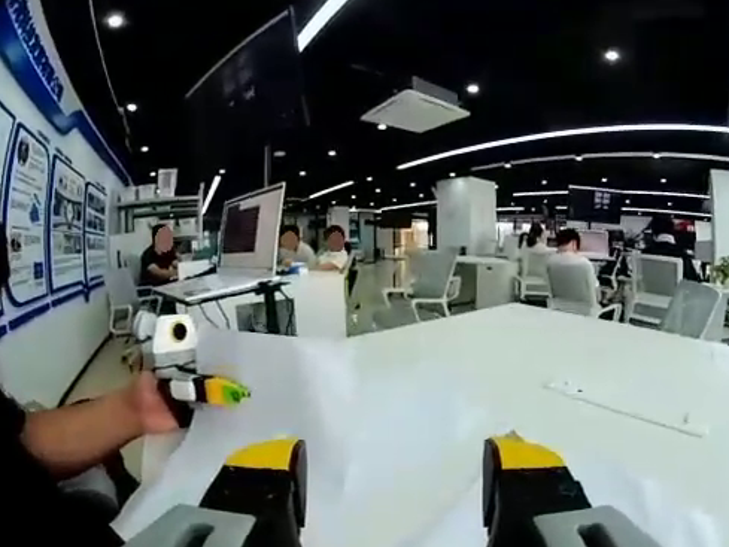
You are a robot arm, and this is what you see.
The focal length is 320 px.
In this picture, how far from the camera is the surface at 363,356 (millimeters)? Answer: Estimated at 614 millimeters.
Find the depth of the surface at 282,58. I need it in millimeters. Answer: Around 621 millimeters.
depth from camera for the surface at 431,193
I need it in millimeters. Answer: That's 5857 millimeters.
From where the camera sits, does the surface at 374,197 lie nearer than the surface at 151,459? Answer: no
